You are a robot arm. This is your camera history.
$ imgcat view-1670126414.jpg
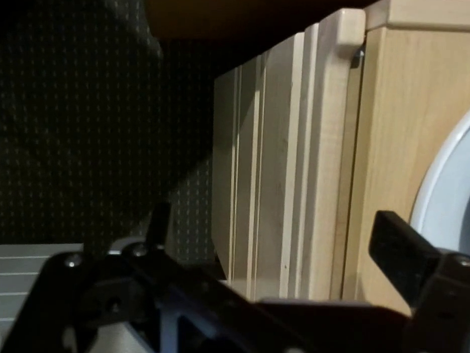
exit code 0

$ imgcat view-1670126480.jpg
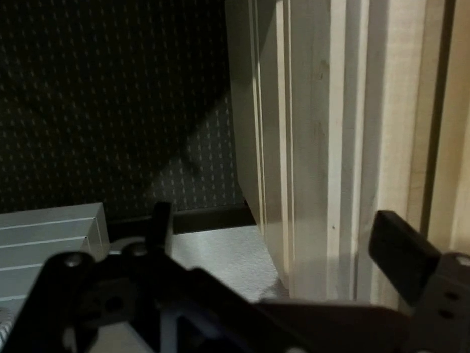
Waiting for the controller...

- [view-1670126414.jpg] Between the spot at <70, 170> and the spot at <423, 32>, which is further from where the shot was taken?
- I'd go with the spot at <70, 170>.
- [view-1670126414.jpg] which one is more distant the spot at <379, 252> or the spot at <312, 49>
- The spot at <312, 49> is further away.
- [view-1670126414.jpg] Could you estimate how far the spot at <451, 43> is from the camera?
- That's 23.6 cm.
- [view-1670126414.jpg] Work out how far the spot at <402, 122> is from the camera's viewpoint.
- Somewhere near 24.9 cm.
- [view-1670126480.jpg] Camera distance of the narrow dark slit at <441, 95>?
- I'd estimate 19.0 cm.
